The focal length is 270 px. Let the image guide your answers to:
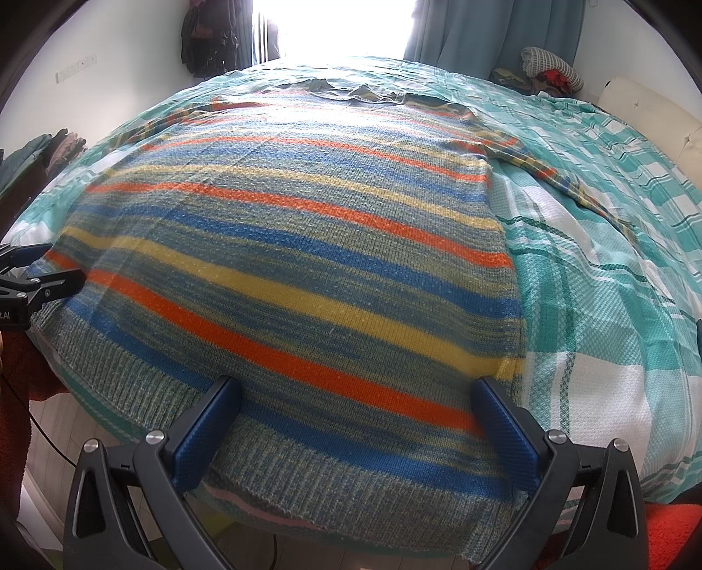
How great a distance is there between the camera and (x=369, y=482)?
0.07 metres

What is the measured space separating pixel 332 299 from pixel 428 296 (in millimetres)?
38

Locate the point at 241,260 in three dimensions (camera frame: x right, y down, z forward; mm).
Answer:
(-49, -18, 110)

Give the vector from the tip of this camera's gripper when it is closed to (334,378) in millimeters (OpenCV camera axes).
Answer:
(-8, -10, -39)

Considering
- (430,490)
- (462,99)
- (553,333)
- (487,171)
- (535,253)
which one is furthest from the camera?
(462,99)

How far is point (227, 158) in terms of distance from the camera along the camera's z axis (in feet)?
0.54

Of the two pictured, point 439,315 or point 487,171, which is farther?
point 487,171

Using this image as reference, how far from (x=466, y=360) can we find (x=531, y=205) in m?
0.14

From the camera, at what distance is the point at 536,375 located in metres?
0.09

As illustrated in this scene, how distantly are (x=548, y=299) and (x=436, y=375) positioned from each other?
70 mm

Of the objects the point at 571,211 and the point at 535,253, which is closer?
the point at 535,253

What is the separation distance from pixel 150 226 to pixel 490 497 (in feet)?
0.67

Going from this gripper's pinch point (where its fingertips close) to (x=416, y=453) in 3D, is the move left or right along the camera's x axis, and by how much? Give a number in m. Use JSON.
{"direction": "right", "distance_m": 0.020}

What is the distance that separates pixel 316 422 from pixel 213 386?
0.04m

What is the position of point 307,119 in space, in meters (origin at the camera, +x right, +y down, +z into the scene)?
(-0.047, -0.184, 0.227)

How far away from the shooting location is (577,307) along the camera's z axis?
4.08 inches

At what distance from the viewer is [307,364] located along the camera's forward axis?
92 millimetres

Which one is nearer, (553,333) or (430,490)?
(430,490)

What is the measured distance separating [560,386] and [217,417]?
0.13 meters

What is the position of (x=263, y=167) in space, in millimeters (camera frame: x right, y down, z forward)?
(-59, -87, 154)

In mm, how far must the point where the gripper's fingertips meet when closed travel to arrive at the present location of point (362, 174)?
116

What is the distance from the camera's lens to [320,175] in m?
0.15

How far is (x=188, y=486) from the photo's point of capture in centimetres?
5.2

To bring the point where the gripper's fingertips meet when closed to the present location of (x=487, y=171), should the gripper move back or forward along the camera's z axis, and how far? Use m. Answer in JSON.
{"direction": "forward", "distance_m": 0.042}

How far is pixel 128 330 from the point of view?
0.09m

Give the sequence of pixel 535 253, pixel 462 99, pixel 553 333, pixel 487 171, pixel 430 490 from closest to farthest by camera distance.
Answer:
pixel 430 490
pixel 553 333
pixel 535 253
pixel 487 171
pixel 462 99

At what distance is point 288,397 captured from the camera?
8.7 cm
